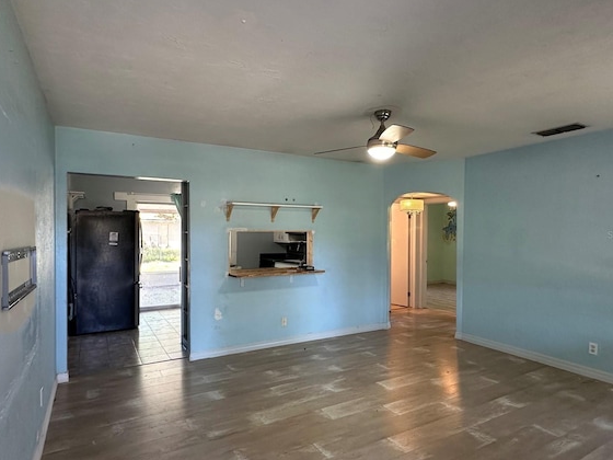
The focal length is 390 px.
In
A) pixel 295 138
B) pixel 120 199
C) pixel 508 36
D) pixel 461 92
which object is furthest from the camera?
pixel 120 199

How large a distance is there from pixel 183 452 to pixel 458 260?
4.35 m

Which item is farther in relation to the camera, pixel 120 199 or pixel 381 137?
pixel 120 199

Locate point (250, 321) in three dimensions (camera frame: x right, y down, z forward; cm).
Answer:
(-72, 116, 495)

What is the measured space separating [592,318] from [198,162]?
183 inches

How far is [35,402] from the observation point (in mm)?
2419

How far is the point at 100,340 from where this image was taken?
5525 millimetres

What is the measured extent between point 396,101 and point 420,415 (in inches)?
100

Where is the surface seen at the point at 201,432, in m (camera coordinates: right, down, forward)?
(-0.79, 1.52, 2.91)

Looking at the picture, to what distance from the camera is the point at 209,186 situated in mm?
4679

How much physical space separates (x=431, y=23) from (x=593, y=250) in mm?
3468

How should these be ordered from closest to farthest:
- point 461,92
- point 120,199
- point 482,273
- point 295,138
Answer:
point 461,92
point 295,138
point 482,273
point 120,199

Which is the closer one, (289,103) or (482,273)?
(289,103)

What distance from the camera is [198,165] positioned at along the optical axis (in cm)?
460

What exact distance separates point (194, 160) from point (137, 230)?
236 cm

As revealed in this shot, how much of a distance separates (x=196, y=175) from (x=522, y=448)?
13.1 feet

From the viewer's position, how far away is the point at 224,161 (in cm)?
477

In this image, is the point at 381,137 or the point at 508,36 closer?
the point at 508,36

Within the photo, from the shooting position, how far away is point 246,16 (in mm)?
1923

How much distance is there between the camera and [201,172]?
462 centimetres

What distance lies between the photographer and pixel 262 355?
15.6ft

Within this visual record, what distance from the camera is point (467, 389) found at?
12.3ft

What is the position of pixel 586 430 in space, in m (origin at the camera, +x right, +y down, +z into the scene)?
(2.11, 1.52, 2.98)
